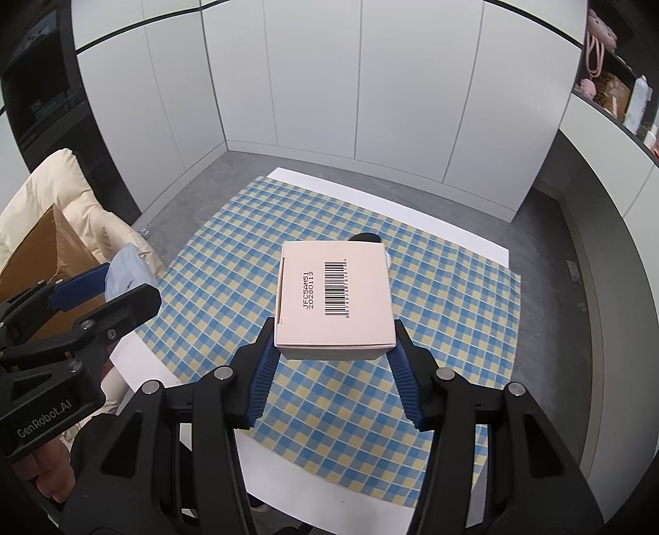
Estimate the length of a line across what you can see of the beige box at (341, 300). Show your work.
Physical size: about 5.0 cm
Edges: (276, 299), (391, 301)
Size in the image = sqrt((391 - 276)^2 + (301 - 299)^2) = 115 px
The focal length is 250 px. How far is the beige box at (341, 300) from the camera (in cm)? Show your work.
Distance = focal length * physical size / size in the image = 250 * 5.0 / 115 = 10.9 cm
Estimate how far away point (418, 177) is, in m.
1.180
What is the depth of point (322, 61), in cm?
87.7
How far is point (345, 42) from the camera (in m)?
0.770
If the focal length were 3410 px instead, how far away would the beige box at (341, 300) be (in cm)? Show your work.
Distance = focal length * physical size / size in the image = 3410 * 5.0 / 115 = 148.3 cm
